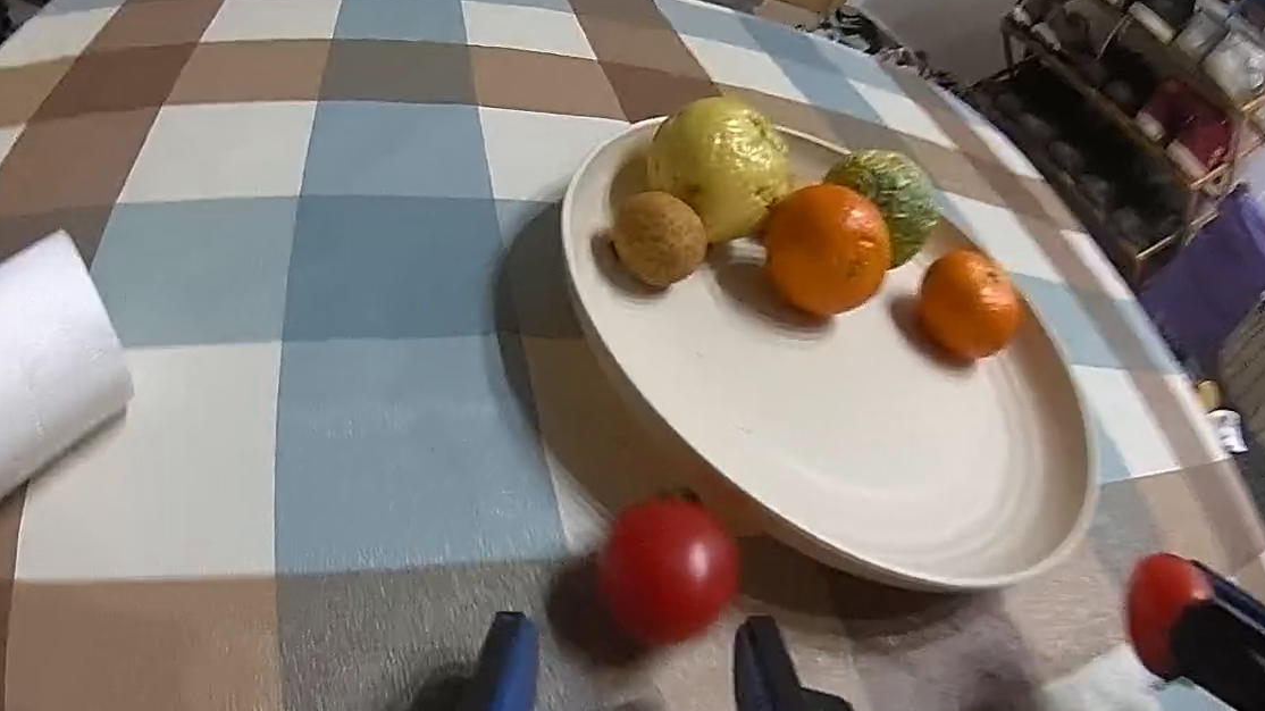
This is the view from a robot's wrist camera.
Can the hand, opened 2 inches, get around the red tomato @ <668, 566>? Yes.
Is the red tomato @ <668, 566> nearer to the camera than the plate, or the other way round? Comparing the plate and the red tomato @ <668, 566>, the smaller distance from the camera belongs to the red tomato.
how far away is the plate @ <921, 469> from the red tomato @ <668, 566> The estimated distance from the plate @ <921, 469> to the red tomato @ <668, 566> is 4.4 inches.
